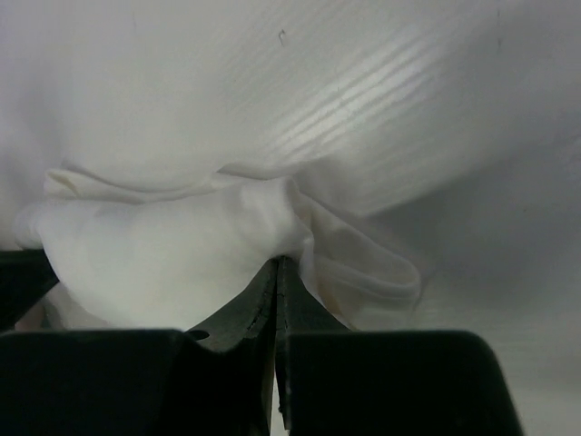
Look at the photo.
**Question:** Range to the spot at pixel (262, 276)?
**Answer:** Around 122 millimeters.

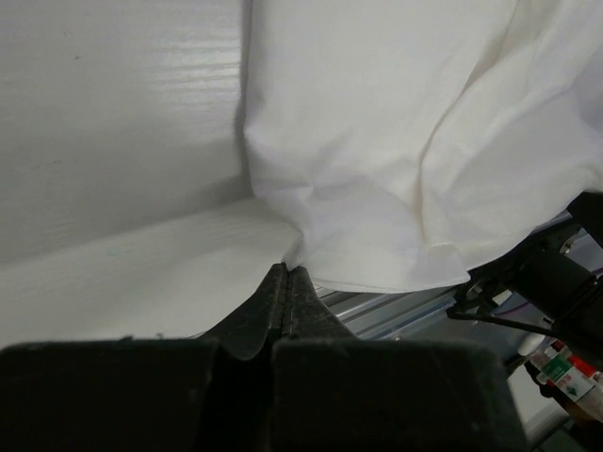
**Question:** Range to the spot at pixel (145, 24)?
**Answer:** Around 114 millimeters.

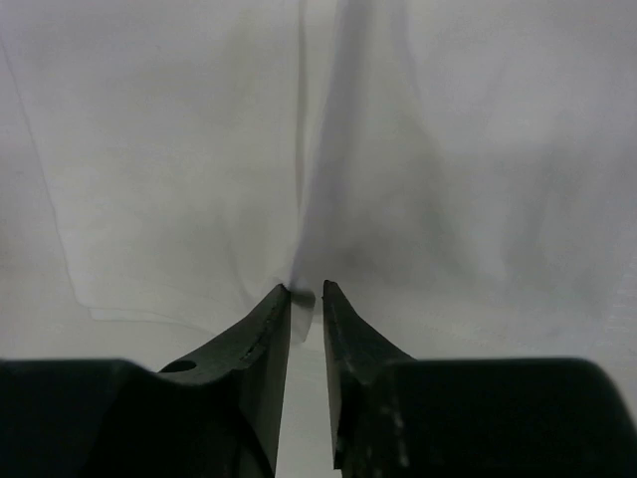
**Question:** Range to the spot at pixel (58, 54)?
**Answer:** Around 154 millimeters.

